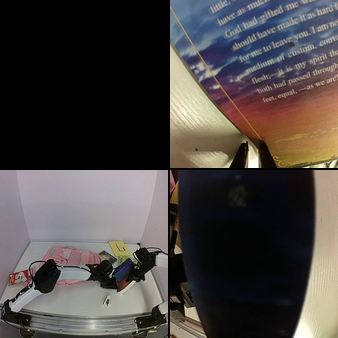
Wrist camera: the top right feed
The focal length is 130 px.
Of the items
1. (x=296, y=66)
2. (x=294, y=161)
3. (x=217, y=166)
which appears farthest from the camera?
(x=294, y=161)

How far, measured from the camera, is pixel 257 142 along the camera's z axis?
0.094m

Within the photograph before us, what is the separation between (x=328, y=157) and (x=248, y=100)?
8.9 centimetres

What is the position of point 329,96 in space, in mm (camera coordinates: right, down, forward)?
(39, 7, 62)

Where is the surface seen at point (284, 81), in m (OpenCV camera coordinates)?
(0.014, -0.001, 0.062)

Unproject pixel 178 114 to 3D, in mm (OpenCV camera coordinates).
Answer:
(-40, 17, 63)

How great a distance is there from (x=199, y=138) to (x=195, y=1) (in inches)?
2.85

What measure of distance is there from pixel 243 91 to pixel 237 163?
1.61 inches

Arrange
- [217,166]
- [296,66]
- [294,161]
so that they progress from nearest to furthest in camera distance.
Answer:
[296,66]
[217,166]
[294,161]

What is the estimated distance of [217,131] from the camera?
80 mm

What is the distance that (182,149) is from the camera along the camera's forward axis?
6.4 centimetres

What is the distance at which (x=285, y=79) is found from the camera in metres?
0.061

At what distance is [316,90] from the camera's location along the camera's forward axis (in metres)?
0.061

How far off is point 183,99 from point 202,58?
0.025m

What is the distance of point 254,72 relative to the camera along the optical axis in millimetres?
61

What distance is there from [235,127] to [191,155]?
1.43 inches

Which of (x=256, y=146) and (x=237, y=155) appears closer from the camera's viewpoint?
(x=237, y=155)

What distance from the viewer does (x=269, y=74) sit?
6.1cm

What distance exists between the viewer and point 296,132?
80mm

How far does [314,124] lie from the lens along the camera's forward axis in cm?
7.4

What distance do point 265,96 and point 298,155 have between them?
0.066m

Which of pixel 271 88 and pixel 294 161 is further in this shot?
pixel 294 161

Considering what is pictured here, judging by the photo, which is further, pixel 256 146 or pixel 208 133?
pixel 256 146
